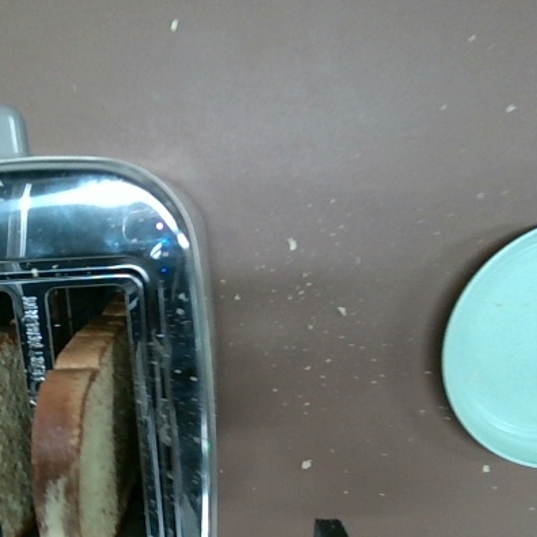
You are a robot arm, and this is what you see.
- Is the pale mint-green round plate at (534,332) to the right of the fingers? Write 1 for yes and 0 for no.
- 1
- fingertips past the pale mint-green round plate at (534,332) after moving the gripper 50cm forward? Write 1 for yes and 0 for no.
- 1
